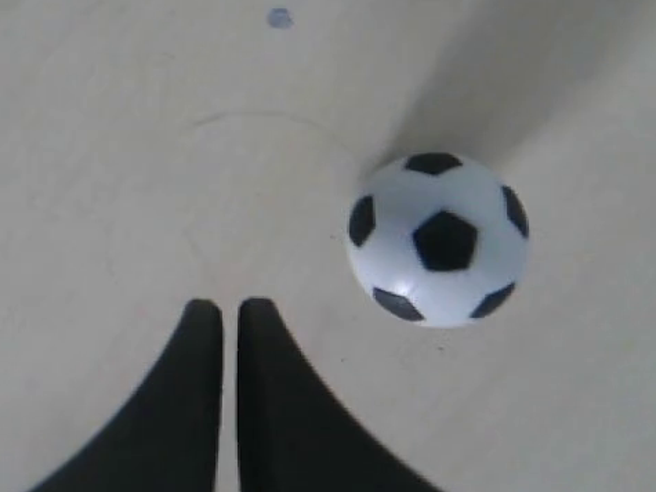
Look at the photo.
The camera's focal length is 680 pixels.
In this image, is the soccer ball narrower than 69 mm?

yes

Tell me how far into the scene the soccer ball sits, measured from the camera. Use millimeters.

124 mm

